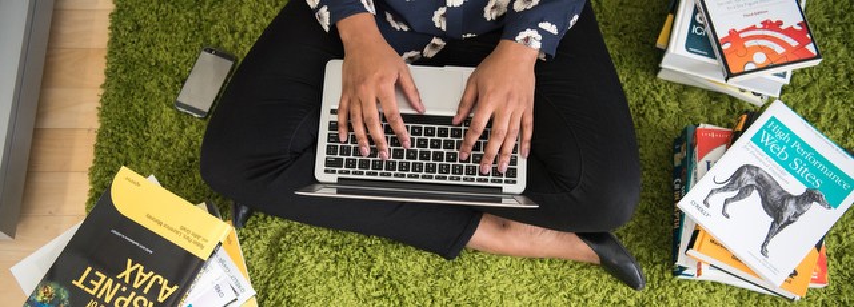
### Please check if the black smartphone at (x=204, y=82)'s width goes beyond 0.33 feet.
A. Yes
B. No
B. No

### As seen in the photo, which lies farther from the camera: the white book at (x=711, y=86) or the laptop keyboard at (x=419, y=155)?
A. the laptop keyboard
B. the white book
B. the white book

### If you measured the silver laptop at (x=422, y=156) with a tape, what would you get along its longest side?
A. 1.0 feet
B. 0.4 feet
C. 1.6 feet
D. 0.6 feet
A. 1.0 feet

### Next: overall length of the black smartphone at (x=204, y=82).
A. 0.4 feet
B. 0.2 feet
A. 0.4 feet

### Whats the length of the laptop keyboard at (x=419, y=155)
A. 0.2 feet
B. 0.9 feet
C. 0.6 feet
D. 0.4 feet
B. 0.9 feet

